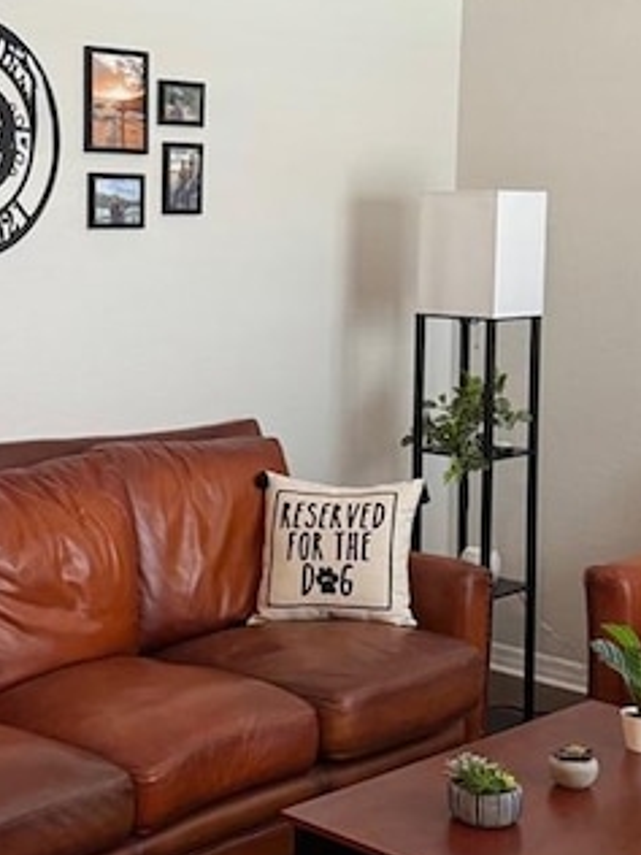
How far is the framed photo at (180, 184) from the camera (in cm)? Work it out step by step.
Edges: (183, 142), (182, 217)
Physical span: about 21.6 cm
Span in the image = sqrt((183 - 182)^2 + (217 - 142)^2) = 75 px
Focal length: about 1610 px
Distance from the camera = focal length * physical span / span in the image = 1610 * 21.6 / 75 = 463.7 cm
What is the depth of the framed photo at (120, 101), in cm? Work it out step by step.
Edges: (116, 49), (114, 155)
Physical span: about 29.5 cm
Span in the image = sqrt((116 - 114)^2 + (155 - 49)^2) = 106 px
Distance from the camera = focal length * physical span / span in the image = 1610 * 29.5 / 106 = 448.1 cm
